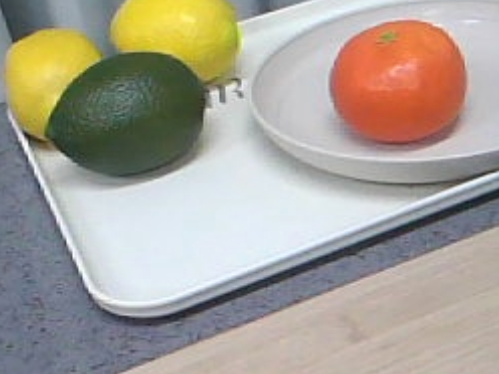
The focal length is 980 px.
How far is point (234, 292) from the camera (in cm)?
44.7
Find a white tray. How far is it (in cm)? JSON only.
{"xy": [170, 240], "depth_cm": 48.7}
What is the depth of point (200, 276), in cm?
45.7
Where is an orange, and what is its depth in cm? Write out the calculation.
Pixel: (397, 79)
Edge pixels: (330, 81), (465, 81)
Apparent span = 465 - 330 = 135 px
True span ≈ 6.9 cm
Distance = focal length * true span / apparent span = 980 * 6.9 / 135 = 50.1 cm
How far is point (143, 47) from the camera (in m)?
0.60
